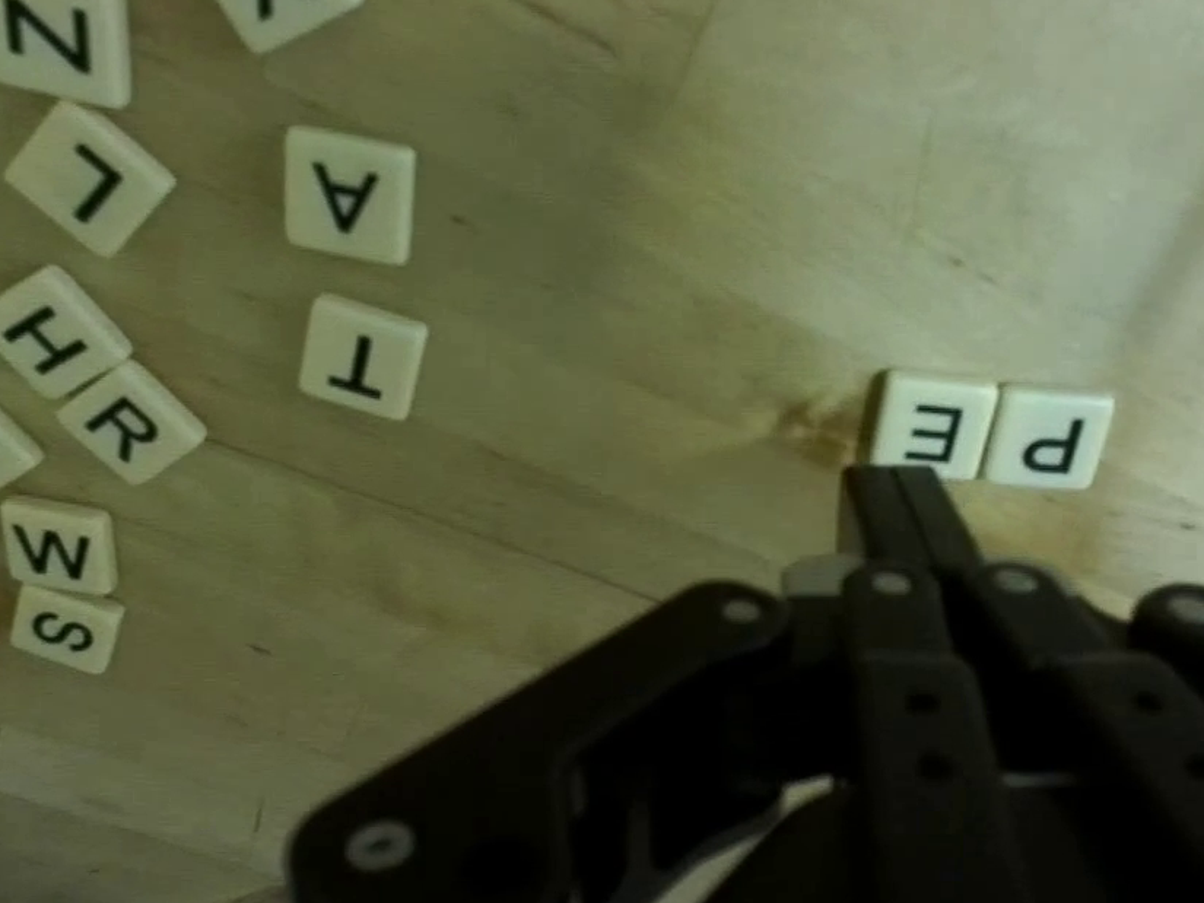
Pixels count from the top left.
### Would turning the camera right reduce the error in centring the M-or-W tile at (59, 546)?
No

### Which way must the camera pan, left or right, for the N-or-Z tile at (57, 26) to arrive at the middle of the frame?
Left

